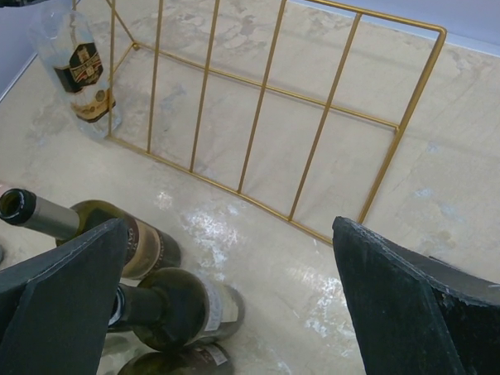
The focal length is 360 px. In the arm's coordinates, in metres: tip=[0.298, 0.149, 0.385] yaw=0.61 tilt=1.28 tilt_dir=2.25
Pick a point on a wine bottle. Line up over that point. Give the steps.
Wine bottle: pixel (181, 310)
Spot straight below the gripper: (293, 323)
Gap right in the picture ≈ -0.080 m
Gap up in the picture ≈ -0.005 m, ignoring height (the point only appears above the landing spot because of the viewpoint)
Picture right, in the arm's axes = (cos(yaw), sin(yaw)) = (cos(0.61), sin(0.61)) = (0.820, 0.573)
Picture up, in the arm's axes = (-sin(yaw), cos(yaw)) = (-0.573, 0.820)
Move = gap right · picture right + gap up · picture up = -0.080 · (0.820, 0.573) + (-0.005) · (-0.573, 0.820) = (-0.063, -0.050) m
New position = tip + move = (0.298, 0.149) + (-0.063, -0.050) = (0.235, 0.099) m
Length of the move = √((-0.063)² + (-0.050)²) = 0.080 m
Lined up before moving (within 0.02 m)? 0.080 ≥ 0.02, so no
